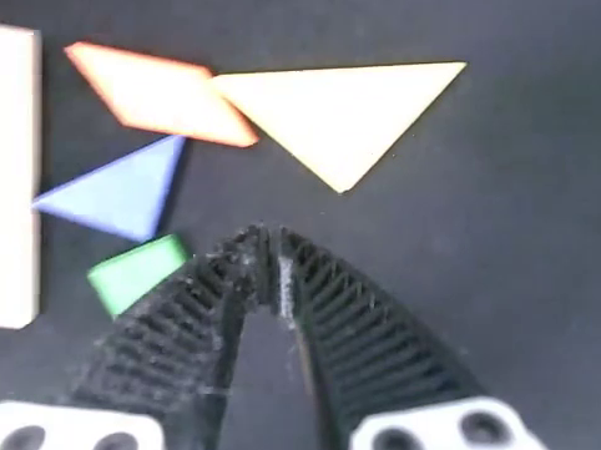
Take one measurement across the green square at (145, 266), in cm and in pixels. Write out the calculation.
Physical span ≈ 4.3 cm
Edges: (98, 295), (182, 244)
Span in the image = √((182 − 98)² + (295 − 244)²) = 98 px
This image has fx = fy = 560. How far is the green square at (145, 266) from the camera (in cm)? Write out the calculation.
Depth = focal length × physical span / span in the image = 560 × 4.3 / 98 = 24.6 cm
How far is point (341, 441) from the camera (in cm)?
7.7
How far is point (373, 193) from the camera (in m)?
0.245
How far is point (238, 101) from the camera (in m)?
0.228
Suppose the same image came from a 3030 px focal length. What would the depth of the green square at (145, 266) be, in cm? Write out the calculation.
Depth = focal length × physical span / span in the image = 3030 × 4.3 / 98 = 132.9 cm
